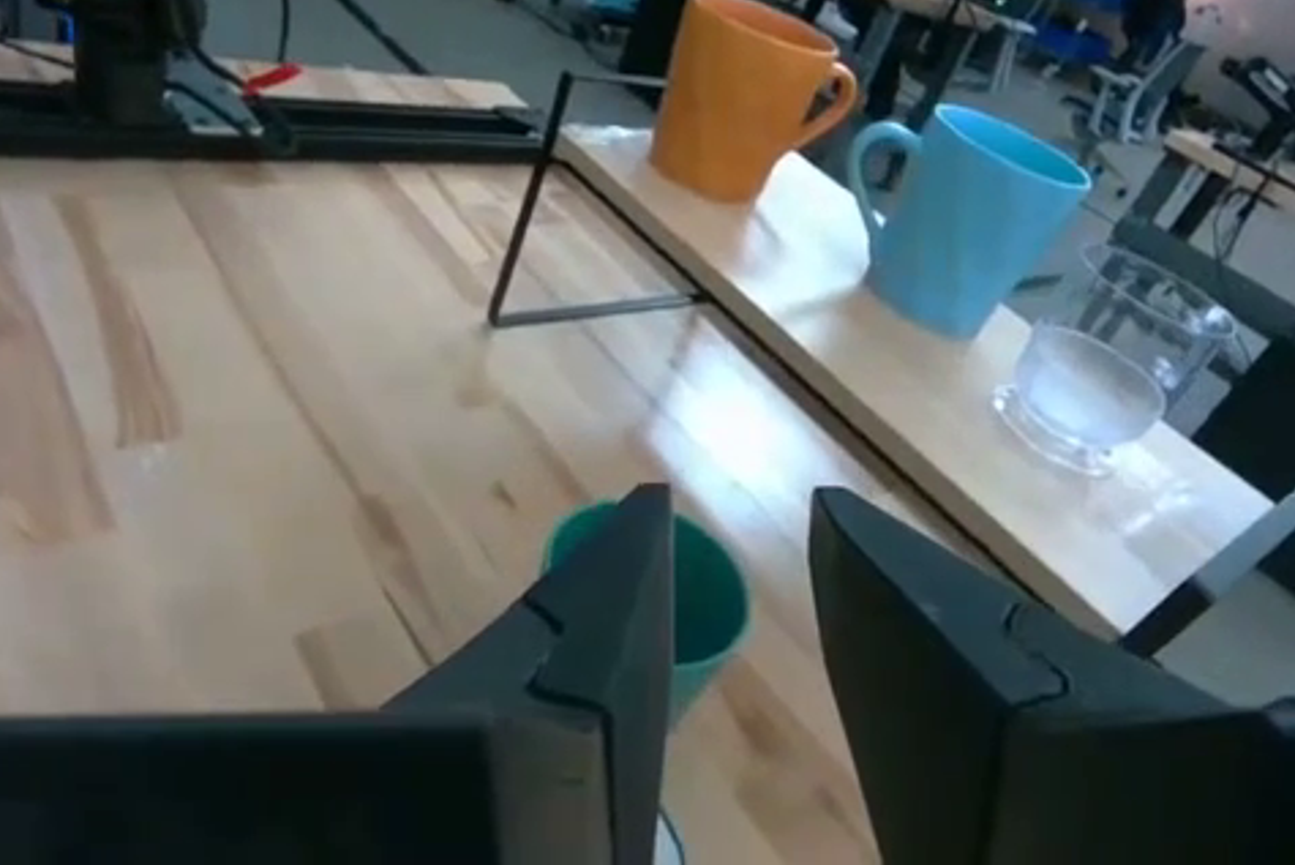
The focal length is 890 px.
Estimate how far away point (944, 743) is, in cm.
7.0
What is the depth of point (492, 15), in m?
3.83
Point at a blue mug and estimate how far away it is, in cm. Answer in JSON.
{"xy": [991, 197], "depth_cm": 43.1}
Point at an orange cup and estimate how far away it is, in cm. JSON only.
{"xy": [753, 61], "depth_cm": 46.6}
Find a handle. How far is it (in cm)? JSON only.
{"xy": [887, 132], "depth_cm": 45.4}
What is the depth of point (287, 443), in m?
0.45
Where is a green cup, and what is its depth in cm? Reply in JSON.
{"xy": [712, 596], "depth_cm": 34.8}
